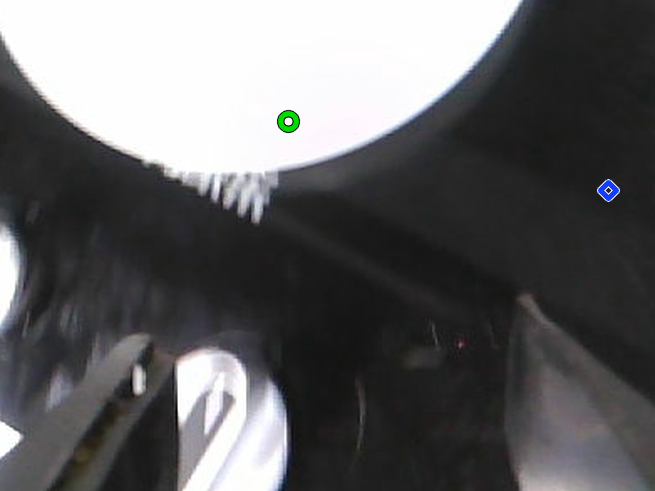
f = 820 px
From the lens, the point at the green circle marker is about 24.7 cm away.
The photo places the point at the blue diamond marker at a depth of 23.7 cm.
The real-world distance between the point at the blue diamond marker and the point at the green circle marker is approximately 9.5 cm.
